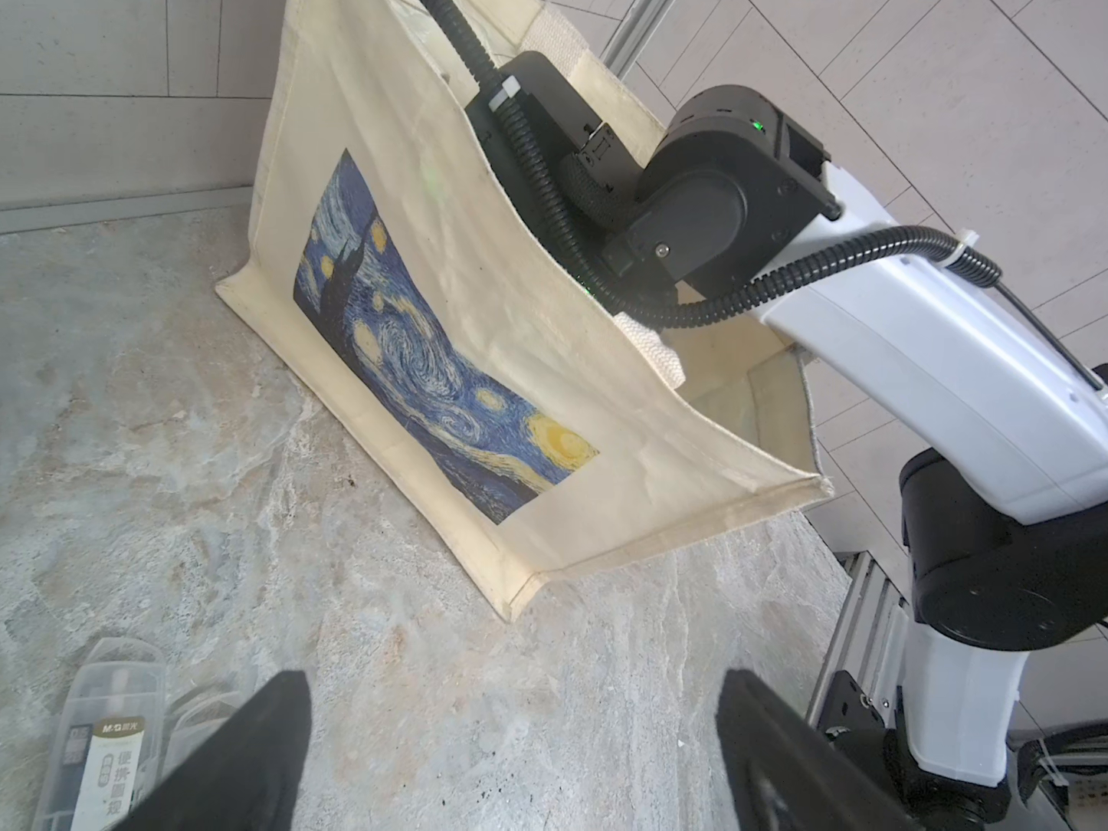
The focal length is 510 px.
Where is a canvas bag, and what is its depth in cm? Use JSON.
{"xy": [480, 376], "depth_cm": 28.5}
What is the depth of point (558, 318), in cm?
22.9
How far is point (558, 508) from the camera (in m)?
0.341
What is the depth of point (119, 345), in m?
0.367
